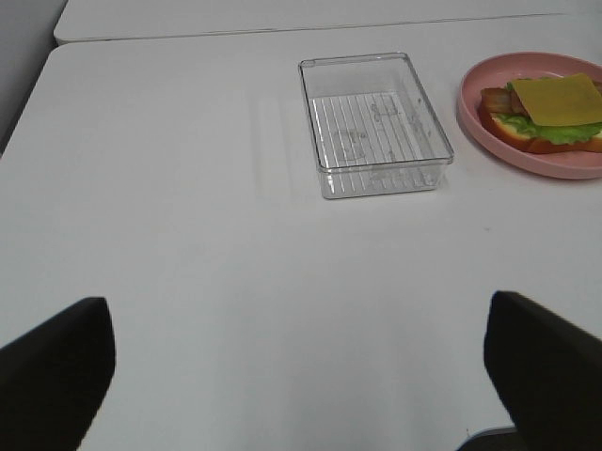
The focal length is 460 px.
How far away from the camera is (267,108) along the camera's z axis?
22.79 inches

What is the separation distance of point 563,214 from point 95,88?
0.56 metres

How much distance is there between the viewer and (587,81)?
21.48 inches

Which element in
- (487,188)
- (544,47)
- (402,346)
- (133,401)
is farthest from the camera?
(544,47)

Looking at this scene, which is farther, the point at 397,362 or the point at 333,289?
the point at 333,289

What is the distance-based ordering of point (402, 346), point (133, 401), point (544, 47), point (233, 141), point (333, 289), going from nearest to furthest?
point (133, 401), point (402, 346), point (333, 289), point (233, 141), point (544, 47)

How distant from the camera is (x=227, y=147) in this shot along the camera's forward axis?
20.97 inches

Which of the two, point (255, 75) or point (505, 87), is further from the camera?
point (255, 75)

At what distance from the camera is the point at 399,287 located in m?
0.41

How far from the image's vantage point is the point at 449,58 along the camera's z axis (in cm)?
64.8

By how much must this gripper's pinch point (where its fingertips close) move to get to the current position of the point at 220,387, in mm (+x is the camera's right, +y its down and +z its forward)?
(-59, 107, 233)

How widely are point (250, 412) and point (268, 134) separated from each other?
0.31 metres

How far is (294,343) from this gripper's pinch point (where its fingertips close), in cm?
26.7

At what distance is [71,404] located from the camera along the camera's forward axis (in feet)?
0.33

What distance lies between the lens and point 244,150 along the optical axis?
528 millimetres

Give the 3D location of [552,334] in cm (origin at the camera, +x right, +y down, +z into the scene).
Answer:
(5.1, 2.6, 9.5)

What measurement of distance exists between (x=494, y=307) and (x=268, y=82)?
539mm

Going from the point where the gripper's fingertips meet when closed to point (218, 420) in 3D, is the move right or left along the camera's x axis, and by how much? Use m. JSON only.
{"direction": "left", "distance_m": 0.058}

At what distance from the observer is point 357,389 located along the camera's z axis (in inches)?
13.83

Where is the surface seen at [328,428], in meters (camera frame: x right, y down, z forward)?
(0.021, 0.159, 0.333)

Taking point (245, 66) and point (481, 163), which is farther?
point (245, 66)

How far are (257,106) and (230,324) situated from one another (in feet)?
0.97

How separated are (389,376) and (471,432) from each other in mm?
66

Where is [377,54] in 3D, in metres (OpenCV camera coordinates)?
(0.095, -0.182, 0.565)

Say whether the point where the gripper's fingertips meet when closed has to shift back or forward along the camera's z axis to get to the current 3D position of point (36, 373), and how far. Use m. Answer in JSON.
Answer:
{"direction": "back", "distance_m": 0.033}

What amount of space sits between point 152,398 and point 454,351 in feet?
0.77

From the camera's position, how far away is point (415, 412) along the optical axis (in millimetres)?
340
